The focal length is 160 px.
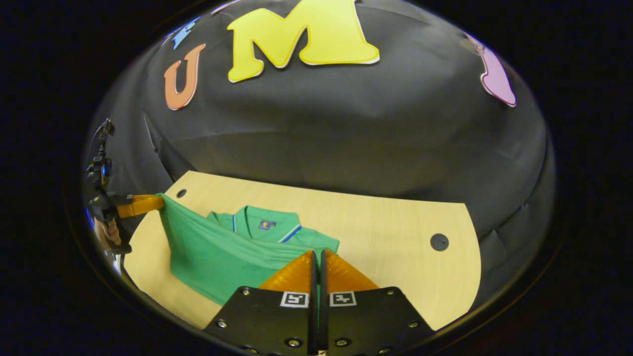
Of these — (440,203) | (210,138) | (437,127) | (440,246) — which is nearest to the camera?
(437,127)

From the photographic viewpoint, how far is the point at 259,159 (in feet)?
1.413

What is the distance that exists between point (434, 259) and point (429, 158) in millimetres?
255

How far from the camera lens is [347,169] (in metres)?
0.378

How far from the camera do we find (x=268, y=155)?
16.21 inches

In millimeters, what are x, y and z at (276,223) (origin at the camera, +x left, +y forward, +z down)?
(97, 353, 109)

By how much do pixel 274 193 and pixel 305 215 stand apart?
136 millimetres

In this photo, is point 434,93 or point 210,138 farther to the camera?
point 210,138

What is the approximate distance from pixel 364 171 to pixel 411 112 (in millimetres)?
191

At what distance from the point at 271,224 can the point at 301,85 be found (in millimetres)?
352

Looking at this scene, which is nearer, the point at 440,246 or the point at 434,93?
the point at 434,93

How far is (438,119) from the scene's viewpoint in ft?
0.703

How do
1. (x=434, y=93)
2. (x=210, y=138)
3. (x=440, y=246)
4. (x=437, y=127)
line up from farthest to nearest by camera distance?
(x=210, y=138), (x=440, y=246), (x=437, y=127), (x=434, y=93)

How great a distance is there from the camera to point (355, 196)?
16.49 inches

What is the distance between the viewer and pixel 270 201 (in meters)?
0.422

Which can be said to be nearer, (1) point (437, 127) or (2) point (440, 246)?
(1) point (437, 127)

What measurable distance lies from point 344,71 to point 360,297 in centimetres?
33.6

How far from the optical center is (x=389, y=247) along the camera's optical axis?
0.917ft

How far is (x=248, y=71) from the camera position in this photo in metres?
0.247

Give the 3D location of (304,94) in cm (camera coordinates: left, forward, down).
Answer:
(2.4, 26.7, -19.8)

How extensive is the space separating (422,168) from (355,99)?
231mm

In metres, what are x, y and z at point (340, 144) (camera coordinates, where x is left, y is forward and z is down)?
(-0.050, 0.330, -0.093)

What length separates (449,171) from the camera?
0.284 meters
